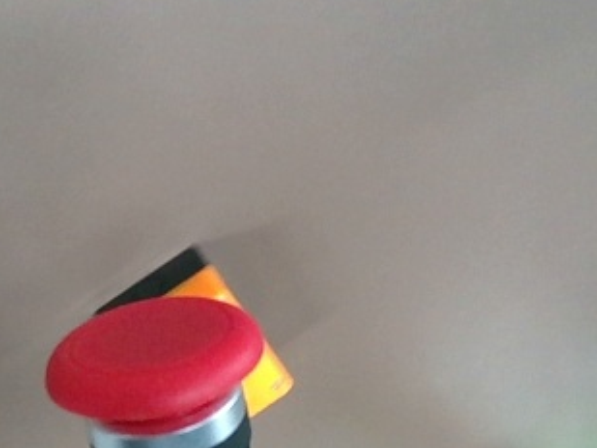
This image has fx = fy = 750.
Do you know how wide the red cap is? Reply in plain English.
It measures about 0.037 metres.
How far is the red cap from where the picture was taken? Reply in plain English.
About 0.130 metres.
